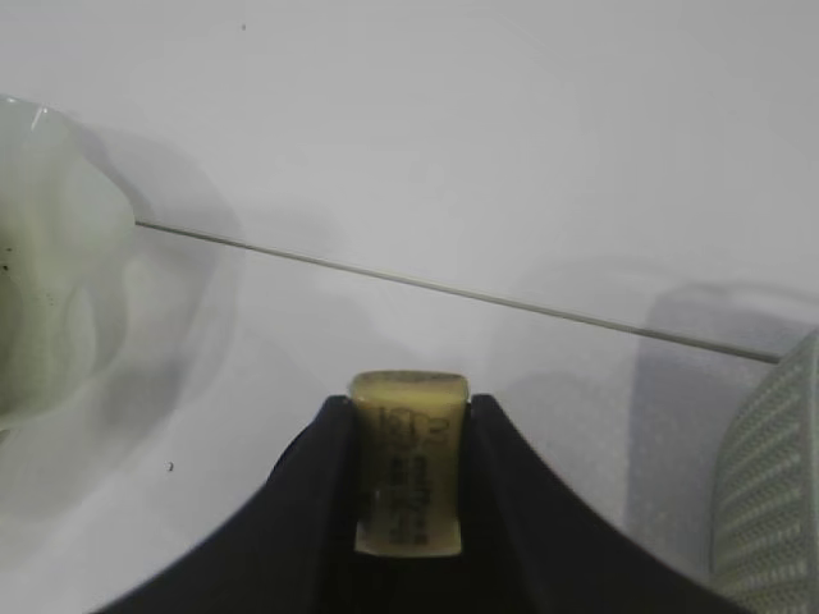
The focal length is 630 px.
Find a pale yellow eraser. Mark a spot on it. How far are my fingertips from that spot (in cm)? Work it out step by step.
Where the fingertips would meet: at (406, 415), depth ≈ 12.1 cm
Pale yellow eraser: at (408, 467), depth ≈ 11.3 cm
Forward = object depth - fingertip depth = 11.3 - 12.1 = -0.8 cm
Right of the fingertips ≈ 0.1 cm
Down from the fingertips ≈ 0.8 cm
Total distance = √(forward² + right² + down²) = √((-0.8)² + 0.1² + 0.8²) = 1.1 cm
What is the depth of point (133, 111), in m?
0.37
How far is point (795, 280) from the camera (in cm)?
34.4
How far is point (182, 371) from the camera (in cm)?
29.1
